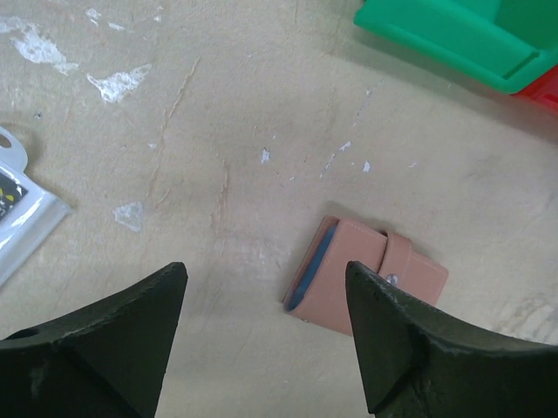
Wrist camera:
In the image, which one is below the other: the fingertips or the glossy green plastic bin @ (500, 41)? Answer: the fingertips
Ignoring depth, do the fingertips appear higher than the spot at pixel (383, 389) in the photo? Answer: yes
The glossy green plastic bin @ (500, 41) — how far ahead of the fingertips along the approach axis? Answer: 11.3 centimetres
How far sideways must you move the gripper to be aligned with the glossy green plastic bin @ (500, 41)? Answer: right by 12.9 centimetres
